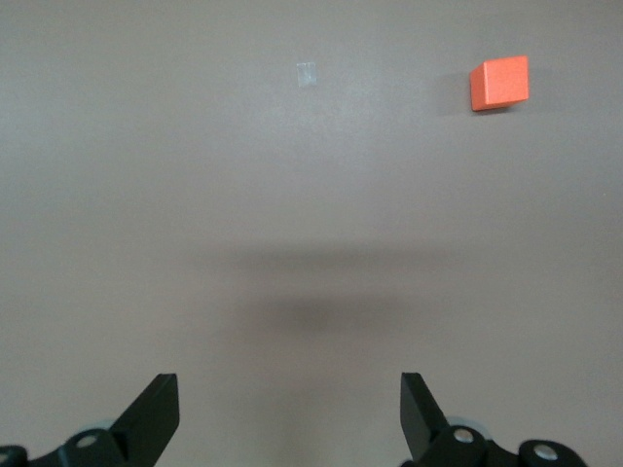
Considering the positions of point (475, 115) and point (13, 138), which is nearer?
point (475, 115)

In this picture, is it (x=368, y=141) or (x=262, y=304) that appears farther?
(x=262, y=304)

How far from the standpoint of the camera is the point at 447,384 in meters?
0.557

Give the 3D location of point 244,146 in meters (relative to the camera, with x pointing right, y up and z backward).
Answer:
(-0.095, 0.125, -0.515)

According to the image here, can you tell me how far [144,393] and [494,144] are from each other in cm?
50.3

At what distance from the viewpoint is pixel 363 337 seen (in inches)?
21.73

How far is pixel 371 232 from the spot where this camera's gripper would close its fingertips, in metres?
0.378

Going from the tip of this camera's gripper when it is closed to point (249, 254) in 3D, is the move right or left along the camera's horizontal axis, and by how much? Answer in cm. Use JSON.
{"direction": "left", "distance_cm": 8.2}

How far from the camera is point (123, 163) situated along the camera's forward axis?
0.528m

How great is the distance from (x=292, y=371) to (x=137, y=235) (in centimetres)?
30.4

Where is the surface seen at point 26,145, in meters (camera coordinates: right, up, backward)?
(-0.409, 0.132, -0.532)

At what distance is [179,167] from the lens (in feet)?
1.722

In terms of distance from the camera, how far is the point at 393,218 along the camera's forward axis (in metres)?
0.520

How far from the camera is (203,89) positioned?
50.4cm

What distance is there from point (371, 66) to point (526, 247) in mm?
322

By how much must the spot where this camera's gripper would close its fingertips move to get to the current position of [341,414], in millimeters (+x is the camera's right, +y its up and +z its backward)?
(51, -210, -413)

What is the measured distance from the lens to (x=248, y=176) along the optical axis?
0.521 meters

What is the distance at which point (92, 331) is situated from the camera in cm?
57.7

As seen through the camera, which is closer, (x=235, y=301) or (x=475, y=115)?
(x=475, y=115)

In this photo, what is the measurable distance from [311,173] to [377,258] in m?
0.150

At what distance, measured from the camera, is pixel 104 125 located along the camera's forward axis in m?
0.521

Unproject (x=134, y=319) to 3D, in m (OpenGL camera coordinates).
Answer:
(-0.273, -0.124, -0.569)

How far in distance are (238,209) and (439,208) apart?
278mm

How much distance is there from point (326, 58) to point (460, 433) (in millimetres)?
480

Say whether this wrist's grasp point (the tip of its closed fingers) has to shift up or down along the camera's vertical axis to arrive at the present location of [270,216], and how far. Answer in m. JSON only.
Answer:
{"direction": "up", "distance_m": 0.092}
